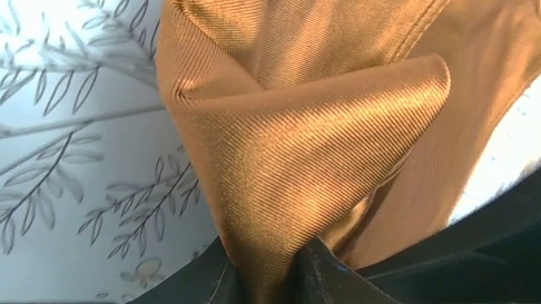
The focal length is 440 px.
The cloth at (346, 54): left or right of the hand? right
In the direction the fingers point, how far is the cloth at (346, 54) ahead of the jaws? A rough figure will do. 0.03 meters
